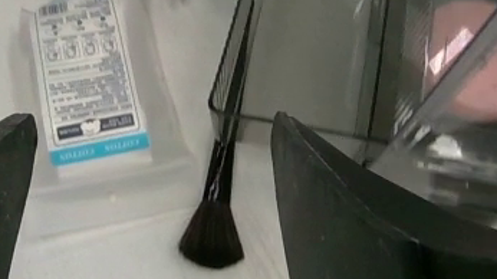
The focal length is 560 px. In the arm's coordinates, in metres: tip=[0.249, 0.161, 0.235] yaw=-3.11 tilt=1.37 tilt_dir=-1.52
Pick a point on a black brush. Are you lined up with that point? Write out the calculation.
Black brush: pixel (211, 245)
Spot straight below the gripper: (188, 261)
Gap right in the picture ~ 0.014 m
Gap up in the picture ~ 0.009 m
Picture right, in the arm's axes = (cos(yaw), sin(yaw)) = (cos(-3.11), sin(-3.11)) = (-1.000, -0.032)
Picture up, in the arm's axes = (-sin(yaw), cos(yaw)) = (0.032, -1.000)
Move = gap right * picture right + gap up * picture up = 0.014 * (-1.000, -0.032) + 0.009 * (0.032, -1.000) = (-0.014, -0.009) m
Goal = tip + move = (0.249, 0.161) + (-0.014, -0.009) = (0.235, 0.152) m
Length of the move = sqrt((-0.014)**2 + (-0.009)**2) = 0.017 m
Lined up (within 0.02 m)? 0.017 < 0.02, so yes
